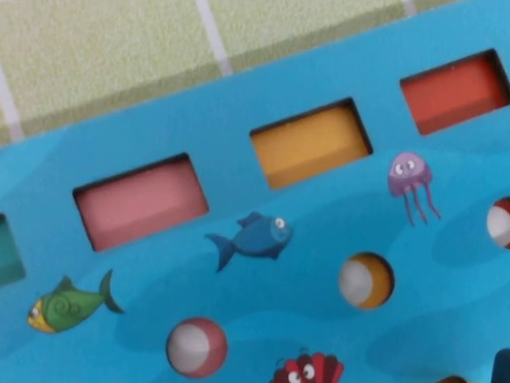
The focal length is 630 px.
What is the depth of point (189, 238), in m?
0.132
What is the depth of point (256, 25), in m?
0.149
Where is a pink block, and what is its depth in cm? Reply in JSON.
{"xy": [123, 209], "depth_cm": 13.3}
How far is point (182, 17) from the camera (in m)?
0.147
